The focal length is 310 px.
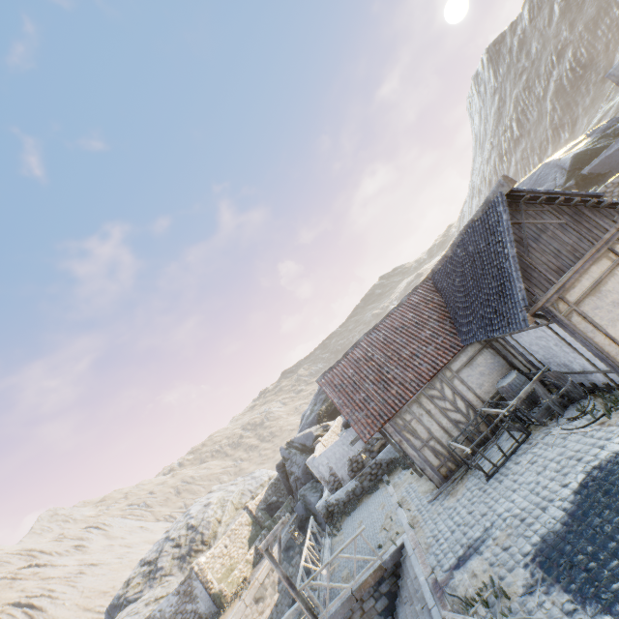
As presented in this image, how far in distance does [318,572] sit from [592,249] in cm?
1302

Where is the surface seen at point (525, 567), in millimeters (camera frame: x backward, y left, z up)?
(-6277, -4384, -5228)

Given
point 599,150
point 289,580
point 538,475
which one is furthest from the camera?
point 599,150

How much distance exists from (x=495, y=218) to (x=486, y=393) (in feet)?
21.5

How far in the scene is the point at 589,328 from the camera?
316 inches

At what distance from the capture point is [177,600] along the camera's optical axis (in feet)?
65.4

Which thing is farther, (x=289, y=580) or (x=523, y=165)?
(x=523, y=165)

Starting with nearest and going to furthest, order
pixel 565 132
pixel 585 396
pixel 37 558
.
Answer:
1. pixel 585 396
2. pixel 37 558
3. pixel 565 132

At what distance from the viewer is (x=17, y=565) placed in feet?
193

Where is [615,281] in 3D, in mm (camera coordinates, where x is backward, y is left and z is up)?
(-8227, -8137, 733)

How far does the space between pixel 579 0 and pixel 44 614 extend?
141 m

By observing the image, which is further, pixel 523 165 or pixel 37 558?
pixel 523 165

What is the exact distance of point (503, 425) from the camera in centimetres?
973

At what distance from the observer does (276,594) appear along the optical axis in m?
19.4

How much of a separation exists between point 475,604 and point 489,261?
27.8 feet

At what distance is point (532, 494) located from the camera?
7.69 m

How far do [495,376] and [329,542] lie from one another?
37.0 ft

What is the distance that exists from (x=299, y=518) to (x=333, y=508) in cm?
941

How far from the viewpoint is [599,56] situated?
60906mm

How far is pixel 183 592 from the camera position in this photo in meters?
20.1

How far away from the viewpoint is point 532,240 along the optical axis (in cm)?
873

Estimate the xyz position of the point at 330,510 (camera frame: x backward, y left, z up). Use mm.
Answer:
(-17141, -1152, -11115)

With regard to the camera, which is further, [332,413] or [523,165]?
[523,165]
